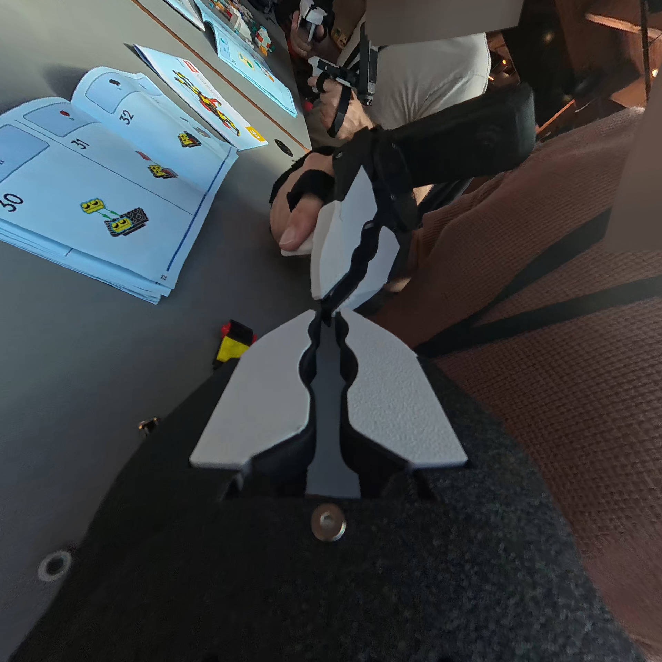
Q1. Tell me how far into the scene the open instruction booklet @ (x=107, y=186) sits, measured from the camera. In m, please.
A1. 0.164

Q2. What's the depth to the spot at (x=191, y=171) (m)?
A2. 0.235

Q3. Give the depth of the spot at (x=28, y=289) relative to the camera. In m, please.
A3. 0.124

Q4. From the camera's point of view, which is nearer: the spot at (x=551, y=109) or the spot at (x=469, y=460)?
A4. spot at (x=469, y=460)

Q5. Is the spot at (x=164, y=505) less than 0.11 m out from the lens?
A5. yes

Q6. Which is more close to camera, the spot at (x=66, y=357) or the spot at (x=543, y=448)?
A6. spot at (x=66, y=357)

